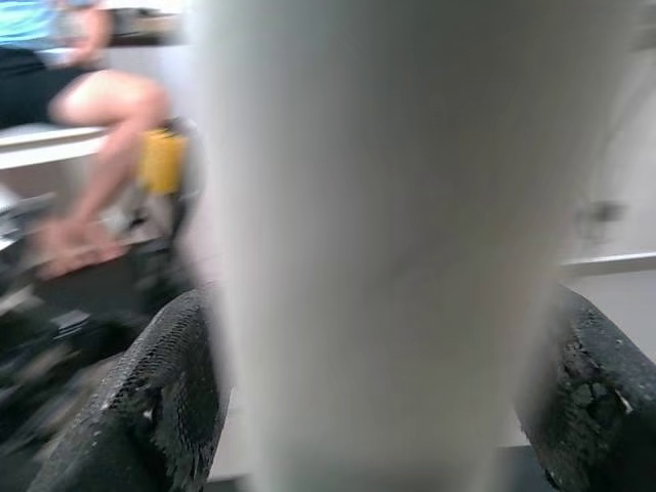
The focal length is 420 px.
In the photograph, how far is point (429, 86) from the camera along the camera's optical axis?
4.2cm

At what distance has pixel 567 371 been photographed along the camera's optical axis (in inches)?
2.57

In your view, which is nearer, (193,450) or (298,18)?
(298,18)

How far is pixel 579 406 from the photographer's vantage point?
6.4 cm

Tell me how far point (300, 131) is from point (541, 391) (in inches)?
2.27

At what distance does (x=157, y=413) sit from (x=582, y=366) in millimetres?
64

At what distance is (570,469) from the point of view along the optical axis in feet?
0.220

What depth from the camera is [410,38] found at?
0.040 meters

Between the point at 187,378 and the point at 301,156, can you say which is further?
the point at 187,378

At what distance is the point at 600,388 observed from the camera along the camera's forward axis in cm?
6.1

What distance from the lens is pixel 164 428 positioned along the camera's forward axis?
63mm

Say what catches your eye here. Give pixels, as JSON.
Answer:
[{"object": "leg", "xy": [410, 204]}]

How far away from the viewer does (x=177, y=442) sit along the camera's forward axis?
0.213ft

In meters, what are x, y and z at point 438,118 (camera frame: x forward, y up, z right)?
(0.043, 0.013, 0.011)

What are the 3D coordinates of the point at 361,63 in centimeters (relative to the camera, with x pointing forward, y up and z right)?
(4.1, 1.8, 0.3)
